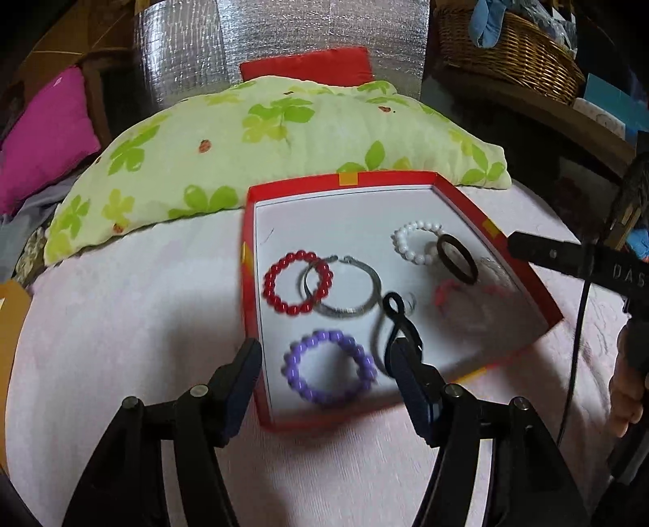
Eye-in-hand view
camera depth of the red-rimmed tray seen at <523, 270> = 19.9 cm
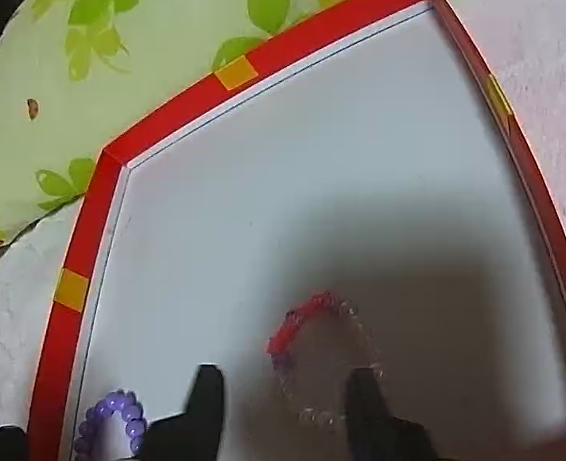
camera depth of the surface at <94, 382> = 25.9 cm
